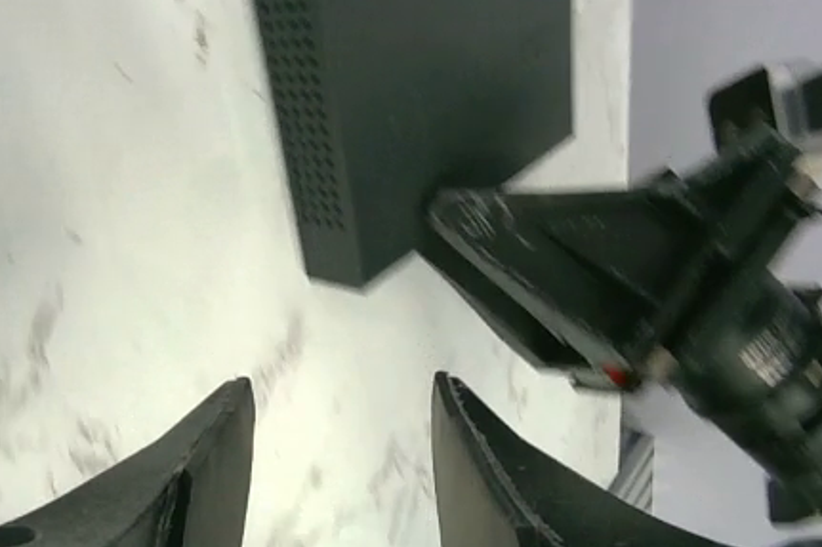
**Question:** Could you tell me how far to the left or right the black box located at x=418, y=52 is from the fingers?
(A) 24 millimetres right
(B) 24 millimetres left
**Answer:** A

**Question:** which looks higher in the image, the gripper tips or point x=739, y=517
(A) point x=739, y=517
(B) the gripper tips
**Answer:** B

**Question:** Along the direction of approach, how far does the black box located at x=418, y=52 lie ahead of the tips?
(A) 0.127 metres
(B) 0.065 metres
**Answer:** A

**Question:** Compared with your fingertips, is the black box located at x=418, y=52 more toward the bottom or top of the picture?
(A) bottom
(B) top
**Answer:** B

